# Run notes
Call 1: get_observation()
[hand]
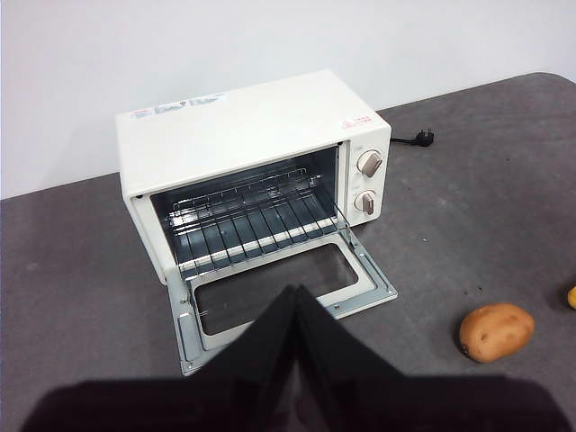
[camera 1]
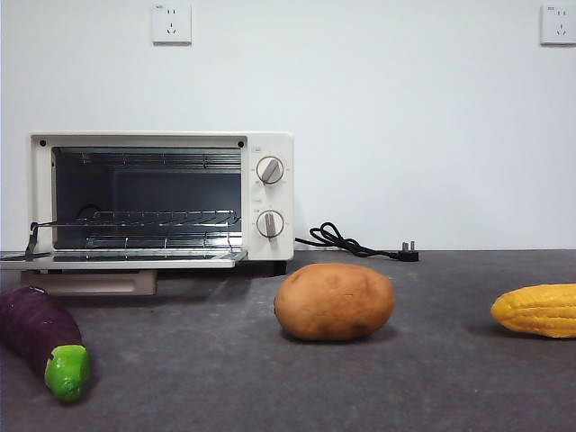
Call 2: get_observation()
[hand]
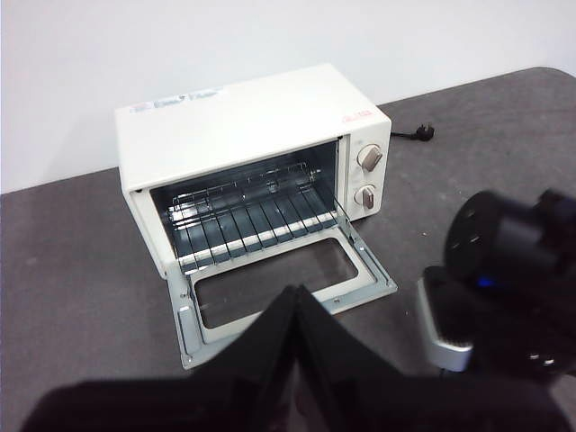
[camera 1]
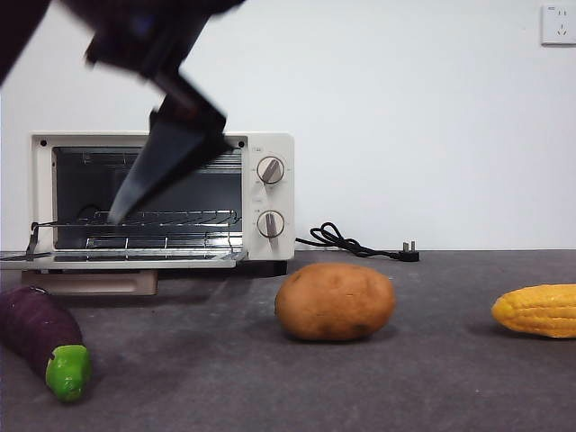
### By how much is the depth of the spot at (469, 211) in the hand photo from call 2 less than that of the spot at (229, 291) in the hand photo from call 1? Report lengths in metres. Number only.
0.327

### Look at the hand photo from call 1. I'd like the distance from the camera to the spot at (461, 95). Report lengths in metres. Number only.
1.009

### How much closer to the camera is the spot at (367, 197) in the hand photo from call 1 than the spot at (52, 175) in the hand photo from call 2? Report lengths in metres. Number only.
0.207

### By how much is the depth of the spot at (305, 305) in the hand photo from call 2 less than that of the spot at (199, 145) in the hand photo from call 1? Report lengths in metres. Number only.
0.429

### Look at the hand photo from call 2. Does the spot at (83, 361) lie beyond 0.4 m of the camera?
yes

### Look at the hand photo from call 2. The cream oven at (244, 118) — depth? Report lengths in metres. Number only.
0.574

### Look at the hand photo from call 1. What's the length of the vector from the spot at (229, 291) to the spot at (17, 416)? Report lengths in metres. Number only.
0.302

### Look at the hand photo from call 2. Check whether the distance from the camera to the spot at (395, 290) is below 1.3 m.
yes

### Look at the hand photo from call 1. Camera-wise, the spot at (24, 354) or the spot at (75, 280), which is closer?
spot at (24, 354)

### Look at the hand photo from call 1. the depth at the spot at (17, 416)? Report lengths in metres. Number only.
0.501

